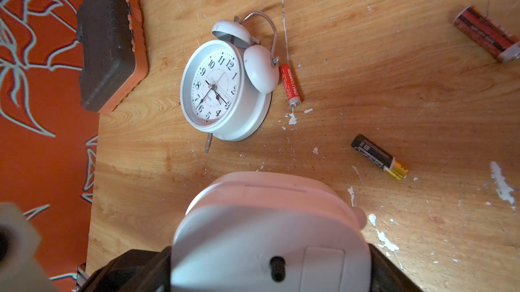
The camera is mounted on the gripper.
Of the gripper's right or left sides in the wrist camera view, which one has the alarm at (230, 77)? left
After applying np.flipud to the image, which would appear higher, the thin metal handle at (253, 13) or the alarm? the alarm
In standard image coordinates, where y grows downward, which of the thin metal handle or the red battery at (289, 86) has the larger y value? the red battery
